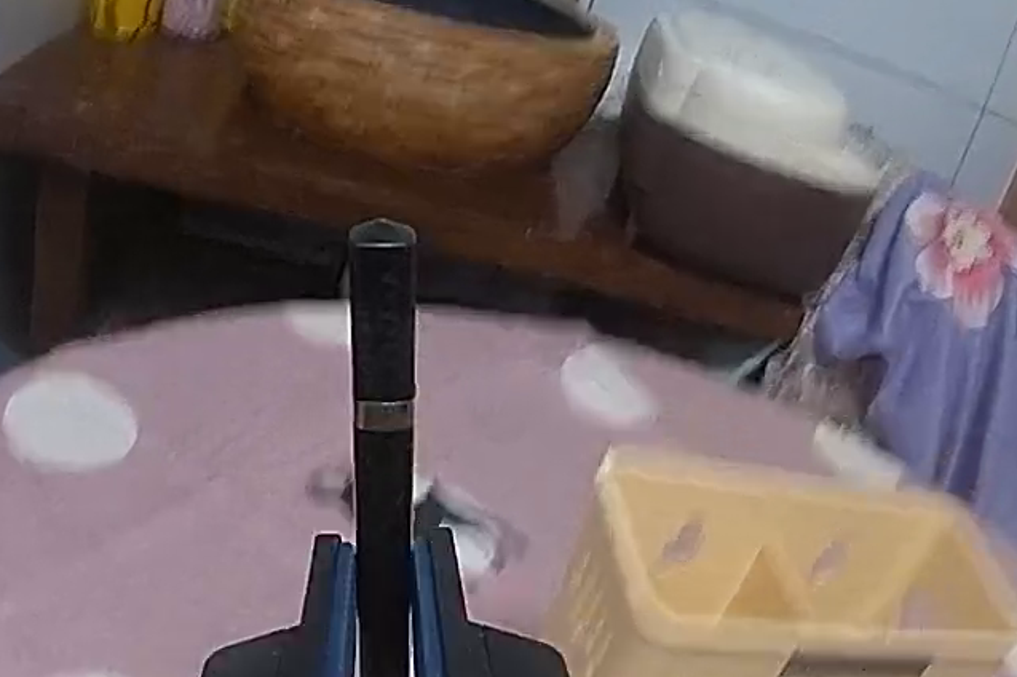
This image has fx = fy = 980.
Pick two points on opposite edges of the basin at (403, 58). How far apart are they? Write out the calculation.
Real size ~ 34.5 cm
Opposite edges: (233, 11), (592, 110)
Size in pixels = sqrt((592 - 233)**2 + (110 - 11)**2) = 372 px
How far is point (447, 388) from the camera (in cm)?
58.2
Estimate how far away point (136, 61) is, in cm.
98.4
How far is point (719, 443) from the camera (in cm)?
59.8
